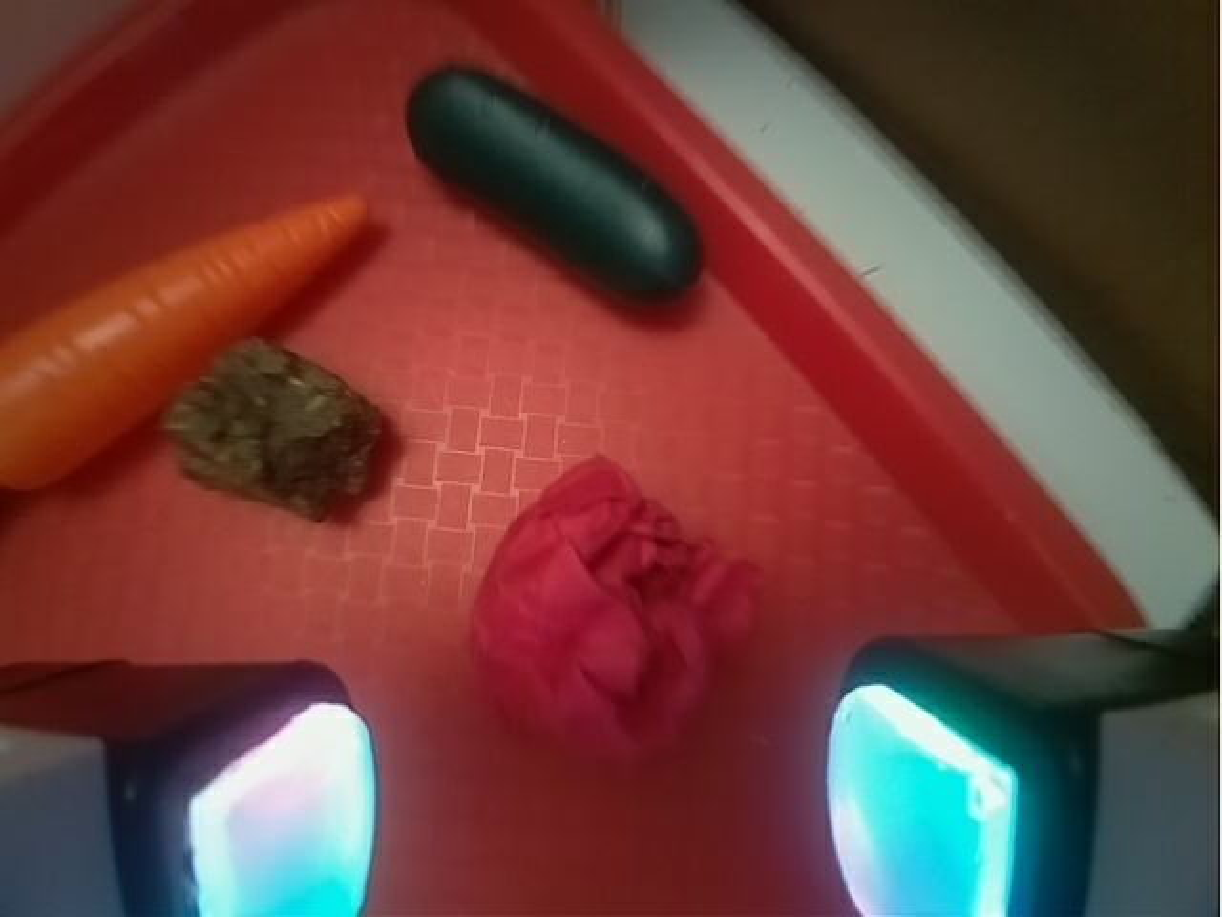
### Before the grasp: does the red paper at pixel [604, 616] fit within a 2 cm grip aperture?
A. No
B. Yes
A.

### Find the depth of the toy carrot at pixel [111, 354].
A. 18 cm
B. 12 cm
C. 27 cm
B.

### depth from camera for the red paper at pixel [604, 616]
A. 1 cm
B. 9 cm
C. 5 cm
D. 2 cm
B.

